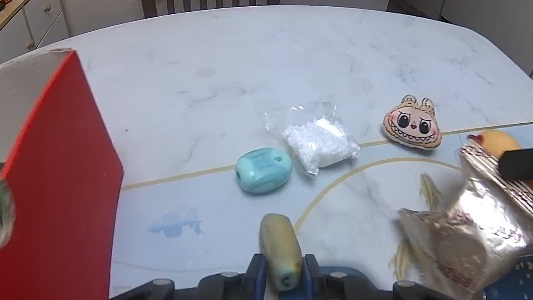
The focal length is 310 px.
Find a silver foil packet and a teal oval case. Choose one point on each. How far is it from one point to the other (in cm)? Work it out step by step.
Silver foil packet: pixel (481, 234), depth ≈ 14.6 cm
Teal oval case: pixel (263, 171), depth ≈ 20.4 cm
Difference across the image ≈ 12.7 cm
Depth difference = 20.4 - 14.6 = 5.8 cm
Distance = √(difference across the image² + depth difference²) = √(12.7² + 5.8²) = 14.0 cm
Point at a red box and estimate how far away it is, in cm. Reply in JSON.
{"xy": [55, 171], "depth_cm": 11.7}
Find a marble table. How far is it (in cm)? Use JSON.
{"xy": [251, 62], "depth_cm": 31.2}
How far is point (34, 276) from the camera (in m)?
0.091
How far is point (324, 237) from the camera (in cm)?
20.2
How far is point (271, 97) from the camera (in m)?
0.282
